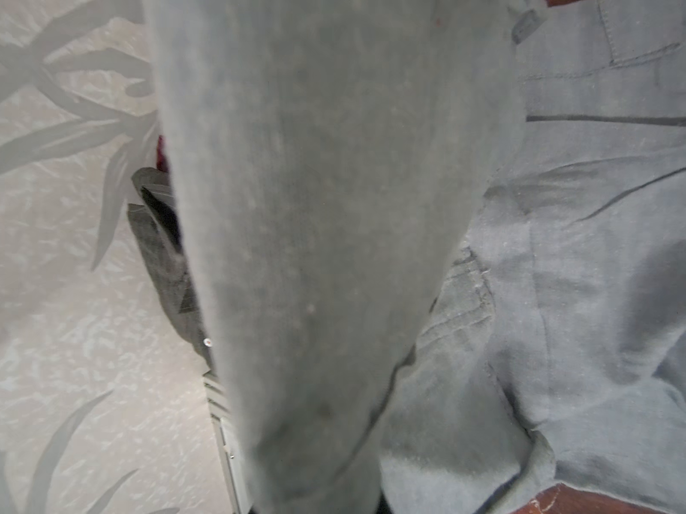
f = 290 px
In the actual world, the spot at pixel <22, 217> is how far from the spot at pixel <585, 309> (centimetres)? A rough figure will do.
Answer:
52 cm
In the actual world, the spot at pixel <56, 95> is how far from the spot at pixel <573, 341> (centimetres)? A rough figure will do.
Answer:
54 cm
In the actual world, the spot at pixel <46, 334> is how far from the spot at pixel <104, 464> (centimetres)? A rough figure will do.
Answer:
19 cm
whether the spot at pixel <585, 309> is farther from the viewer than the spot at pixel <22, 217>
Write 1 for yes and 0 for no.
Answer:
0
I'd like to know which is nearer the camera: the spot at pixel <104, 464> or the spot at pixel <573, 341>.
Answer:
the spot at pixel <573, 341>
Depth ordering question: the spot at pixel <56, 95> in front of the spot at pixel <501, 315> relative to the camera? Write 1 for yes and 0 for no.
Answer:
0
Say the depth of the spot at pixel <46, 334>. I need it in centimetres. A rough figure will do.
Answer:
33 cm
